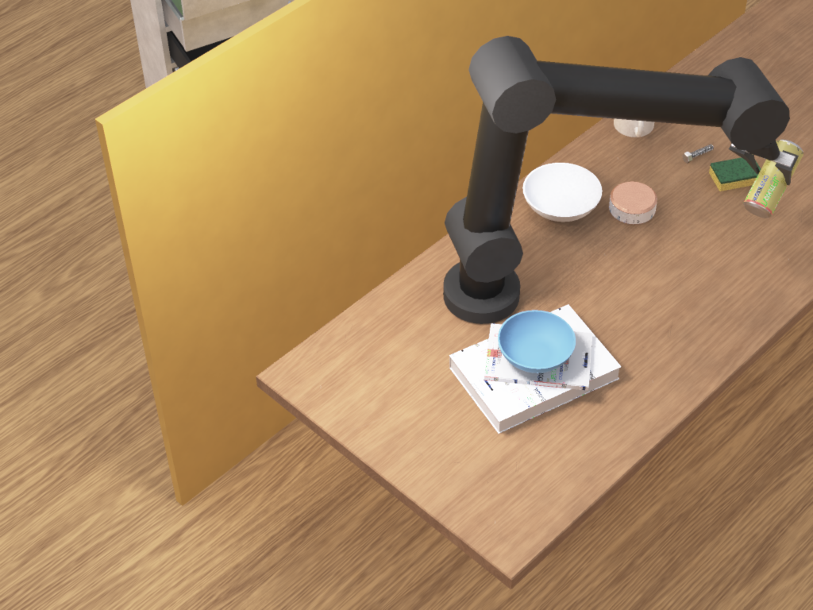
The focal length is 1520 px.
Edge to edge, the can @ x=633, y=202 spans 0.08 m.
The can @ x=633, y=202 lies at a distance from the bowl @ x=562, y=191 of about 0.14 m.
The bowl @ x=562, y=191 is at a depth of 2.81 m.
